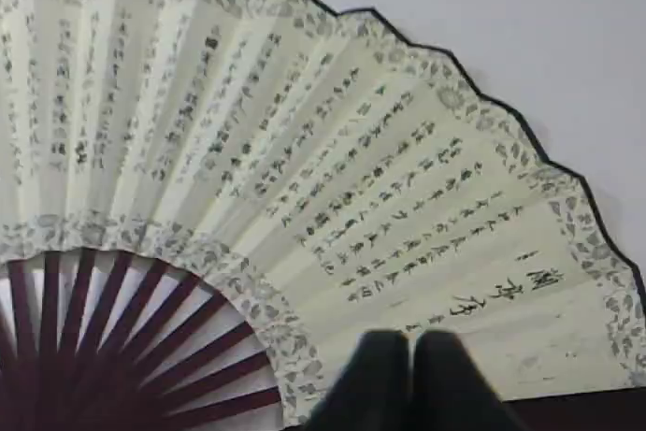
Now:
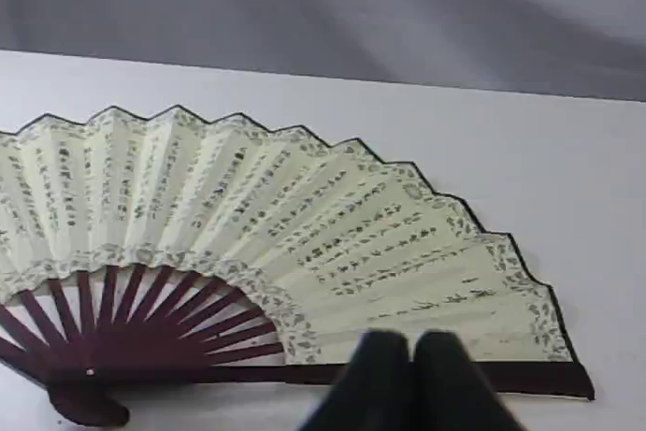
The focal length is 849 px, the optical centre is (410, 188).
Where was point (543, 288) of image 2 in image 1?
[626, 270]
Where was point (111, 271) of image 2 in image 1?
[52, 260]
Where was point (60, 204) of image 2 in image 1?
out of view
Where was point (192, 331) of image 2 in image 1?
[160, 369]
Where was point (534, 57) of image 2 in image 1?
out of view
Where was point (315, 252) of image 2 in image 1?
[319, 219]
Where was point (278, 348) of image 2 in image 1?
[273, 396]
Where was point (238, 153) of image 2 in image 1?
[210, 38]
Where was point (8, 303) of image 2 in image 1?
out of view
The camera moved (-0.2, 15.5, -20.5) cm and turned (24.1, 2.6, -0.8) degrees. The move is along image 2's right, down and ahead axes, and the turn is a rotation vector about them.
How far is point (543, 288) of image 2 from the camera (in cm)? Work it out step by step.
Same point in image 1: (626, 270)
Lens distortion: small
Corrected for the turn = (626, 270) rotated by (-24.1, -2.6, 0.8) degrees = (609, 671)
Disparity in y = 671 − 288 = 383 px
Pixels from centre = 671 − 188 = 483 px
Depth = (focal length × move down − pixels from centre × move ahead) ÷ disparity = (849 × 15.5 − 483 × (-20.5)) ÷ 383 = (13159.5 − (-9901.5)) ÷ 383 = 23061 ÷ 383 = 60.2 cm
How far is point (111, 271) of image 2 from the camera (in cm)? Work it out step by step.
Same point in image 1: (52, 260)
Lens distortion: small
Corrected for the turn = (52, 260) rotated by (-24.1, -2.6, 0.8) degrees = (-53, 658)
Disparity in y = 658 − 271 = 387 px
Pixels from centre = 658 − 188 = 470 px
Depth = (focal length × move down − pixels from centre × move ahead) ÷ disparity = (849 × 15.5 − 470 × (-20.5)) ÷ 387 = (13159.5 − (-9635)) ÷ 387 = 22794.5 ÷ 387 = 58.9 cm
